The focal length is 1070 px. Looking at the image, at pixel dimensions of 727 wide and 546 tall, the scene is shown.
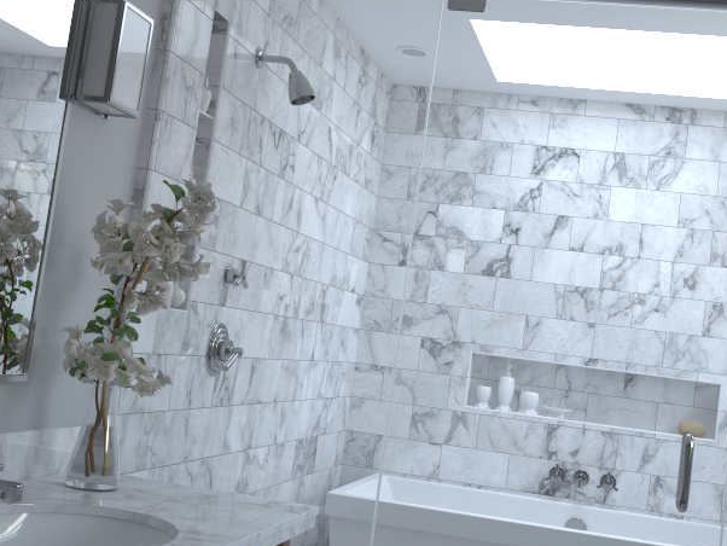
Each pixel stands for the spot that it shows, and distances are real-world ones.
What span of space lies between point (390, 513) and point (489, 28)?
142 inches

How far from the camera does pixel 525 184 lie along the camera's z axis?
7.42 m

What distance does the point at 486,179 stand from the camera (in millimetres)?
7507

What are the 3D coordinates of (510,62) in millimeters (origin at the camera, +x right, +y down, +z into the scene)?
(1075, -1545, 7771)

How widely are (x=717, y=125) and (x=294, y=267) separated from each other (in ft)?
10.6

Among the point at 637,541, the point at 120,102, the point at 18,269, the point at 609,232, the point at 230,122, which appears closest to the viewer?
the point at 18,269

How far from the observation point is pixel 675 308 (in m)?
6.79

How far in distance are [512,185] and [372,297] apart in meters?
1.26

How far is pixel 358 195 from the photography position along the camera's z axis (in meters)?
7.39

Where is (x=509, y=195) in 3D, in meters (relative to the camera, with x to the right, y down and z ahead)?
(1.01, -0.54, 7.40)

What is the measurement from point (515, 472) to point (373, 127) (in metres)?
2.74

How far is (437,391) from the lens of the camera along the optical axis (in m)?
6.80

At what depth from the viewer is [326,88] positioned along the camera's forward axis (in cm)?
730

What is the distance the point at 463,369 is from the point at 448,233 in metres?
1.03

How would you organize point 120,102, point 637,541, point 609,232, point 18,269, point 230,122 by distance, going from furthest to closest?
point 609,232 > point 230,122 > point 637,541 > point 120,102 > point 18,269

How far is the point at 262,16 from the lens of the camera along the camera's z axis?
7.05 meters

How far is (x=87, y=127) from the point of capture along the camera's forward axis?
8.56 feet

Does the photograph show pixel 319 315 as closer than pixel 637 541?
No

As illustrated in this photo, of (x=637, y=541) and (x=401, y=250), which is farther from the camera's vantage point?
(x=401, y=250)

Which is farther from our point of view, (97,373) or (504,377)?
(504,377)

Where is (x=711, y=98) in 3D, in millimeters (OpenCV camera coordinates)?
(2446, -1225, 7363)

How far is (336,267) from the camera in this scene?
275 inches

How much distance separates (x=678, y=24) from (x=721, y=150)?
1.01 metres
